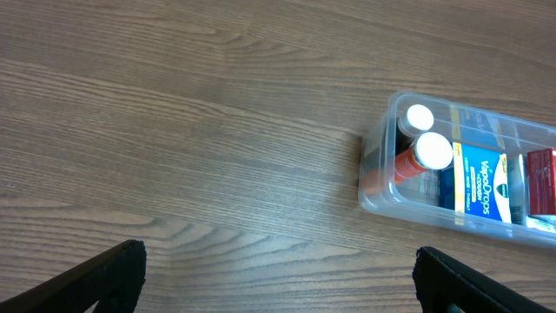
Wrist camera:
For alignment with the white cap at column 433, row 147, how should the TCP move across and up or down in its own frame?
right by 13.9 cm, down by 3.1 cm

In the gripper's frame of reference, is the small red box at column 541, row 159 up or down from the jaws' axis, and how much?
down by 8.6 cm

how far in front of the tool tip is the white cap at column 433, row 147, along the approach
16.0 cm

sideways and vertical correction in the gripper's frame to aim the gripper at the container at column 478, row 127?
right by 24.6 cm, down by 4.7 cm

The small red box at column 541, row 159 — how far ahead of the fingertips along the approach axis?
24.7 cm

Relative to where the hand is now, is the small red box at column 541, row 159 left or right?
right

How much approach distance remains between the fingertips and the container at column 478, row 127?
25.7 cm

